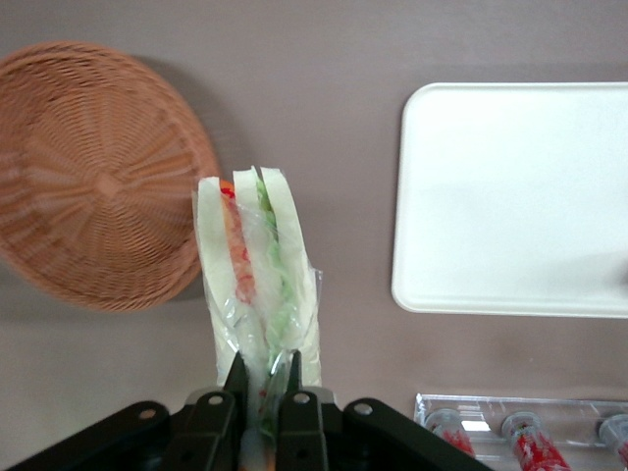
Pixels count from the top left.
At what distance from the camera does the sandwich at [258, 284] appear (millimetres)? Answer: 155 millimetres
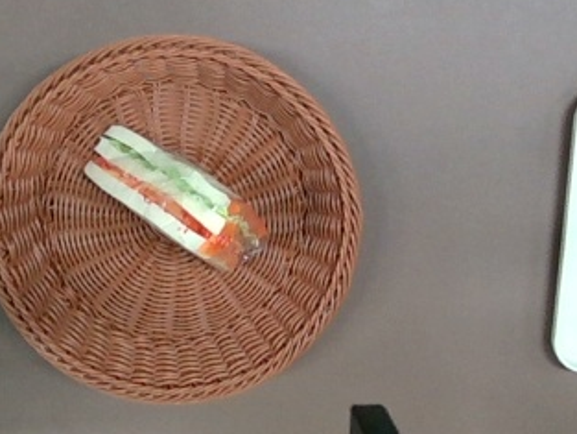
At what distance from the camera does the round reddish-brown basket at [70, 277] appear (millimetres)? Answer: 590 millimetres
